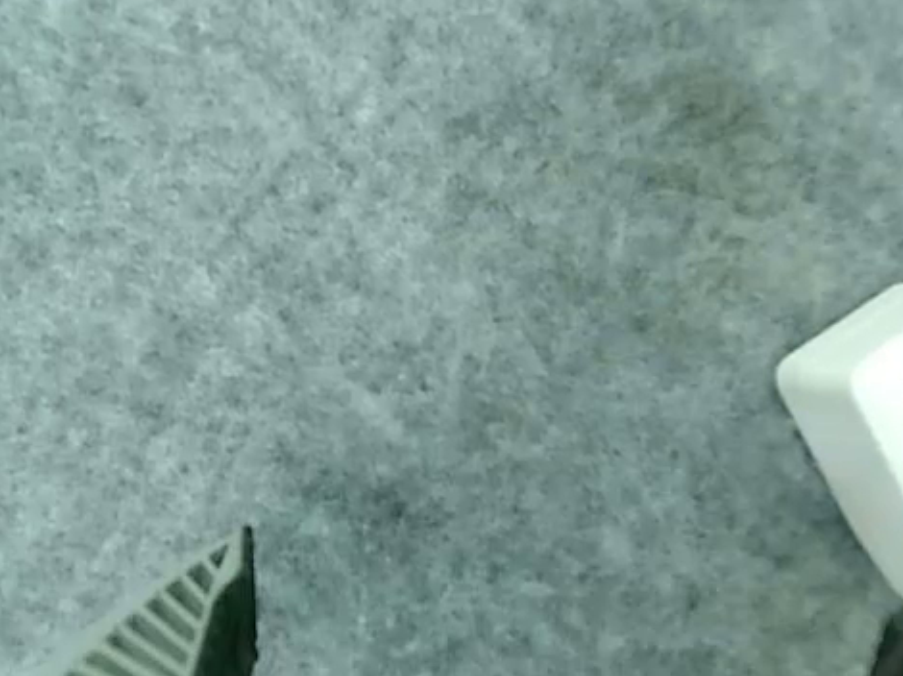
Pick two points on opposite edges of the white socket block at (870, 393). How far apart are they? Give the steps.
True size ≈ 4.4 cm
Opposite edges: (870, 300), (870, 555)
Apparent size = 555 - 300 = 255 px
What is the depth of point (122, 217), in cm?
13.3
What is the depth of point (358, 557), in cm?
14.3
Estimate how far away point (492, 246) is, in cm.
14.2
